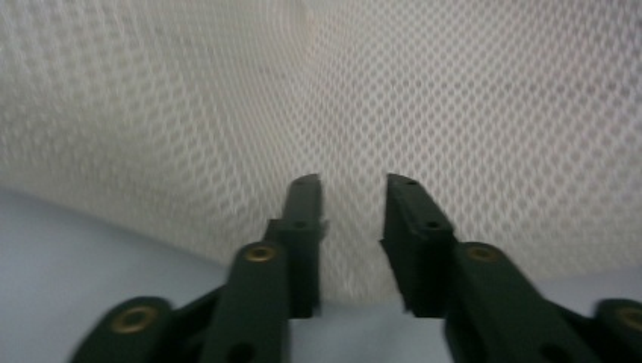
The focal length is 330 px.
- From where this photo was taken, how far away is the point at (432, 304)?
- That's 81 mm.
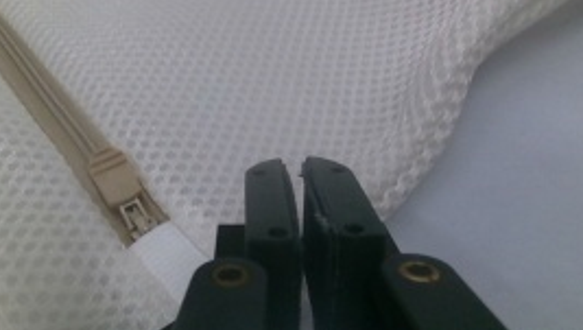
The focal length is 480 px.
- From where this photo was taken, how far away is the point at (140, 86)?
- That's 151 mm.
